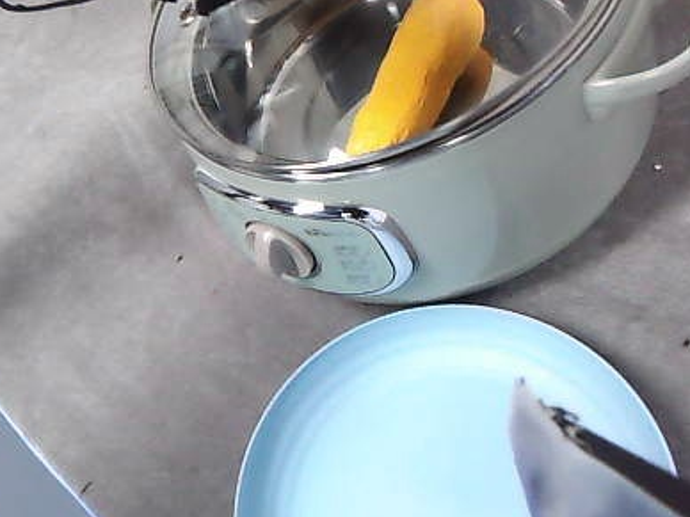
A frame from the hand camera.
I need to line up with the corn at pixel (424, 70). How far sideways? I'd say 96 mm right.
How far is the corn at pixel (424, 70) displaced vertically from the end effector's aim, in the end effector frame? Estimate: 15 mm up.
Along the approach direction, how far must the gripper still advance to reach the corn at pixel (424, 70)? 311 mm.
